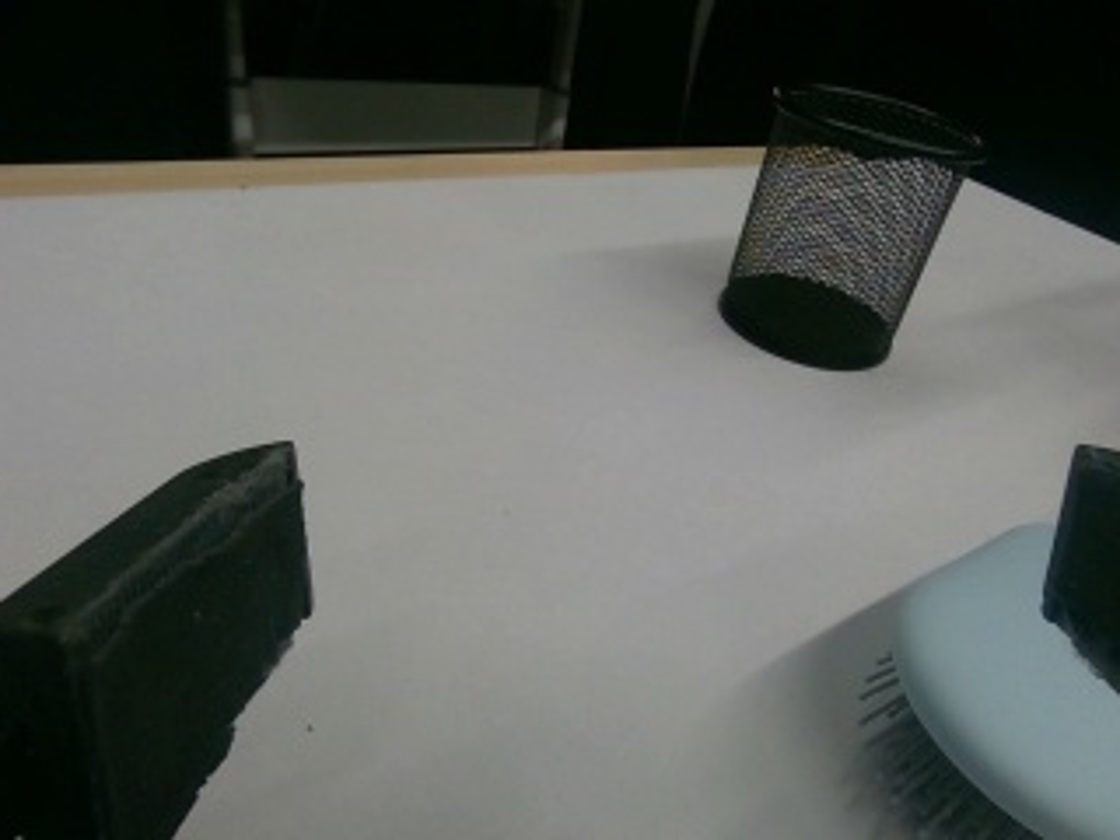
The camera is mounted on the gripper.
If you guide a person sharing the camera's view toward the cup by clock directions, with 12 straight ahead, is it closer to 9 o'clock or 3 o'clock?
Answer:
3 o'clock
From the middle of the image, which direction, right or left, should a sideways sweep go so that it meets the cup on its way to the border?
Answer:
right
